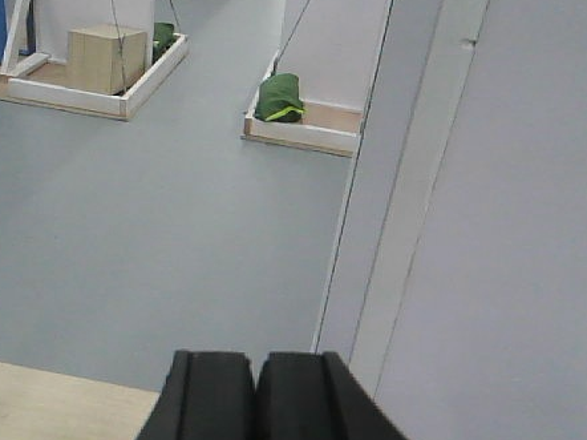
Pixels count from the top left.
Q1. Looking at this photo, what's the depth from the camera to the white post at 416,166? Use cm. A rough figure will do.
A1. 51

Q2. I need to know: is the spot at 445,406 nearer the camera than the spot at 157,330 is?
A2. yep

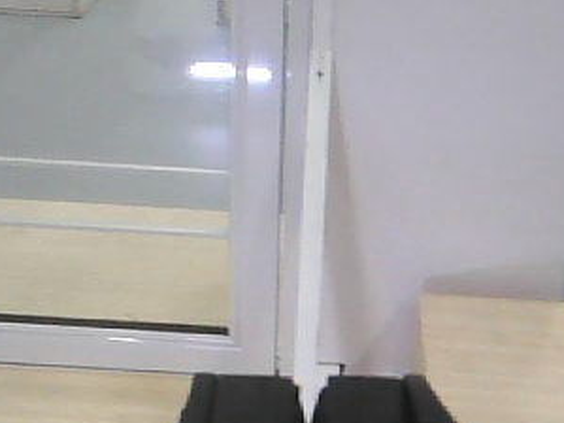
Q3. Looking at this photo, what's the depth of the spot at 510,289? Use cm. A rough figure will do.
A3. 150

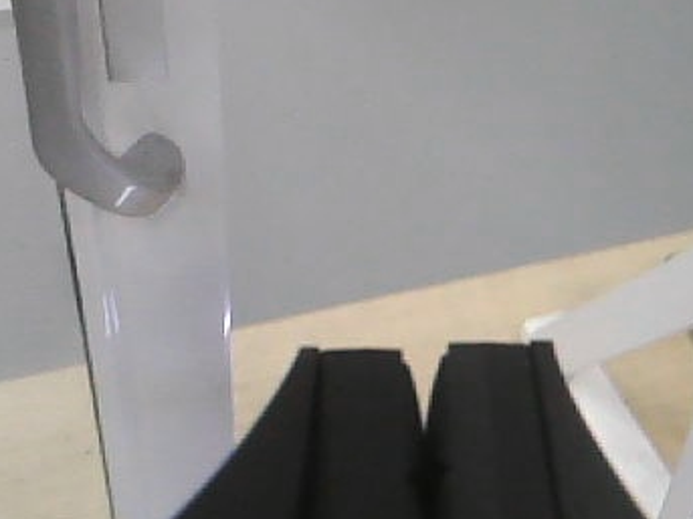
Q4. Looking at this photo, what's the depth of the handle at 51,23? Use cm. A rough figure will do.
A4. 40

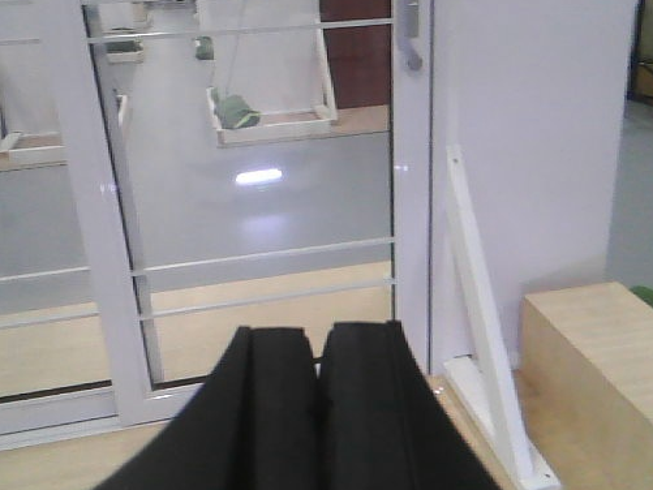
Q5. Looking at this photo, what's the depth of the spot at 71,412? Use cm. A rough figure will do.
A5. 143

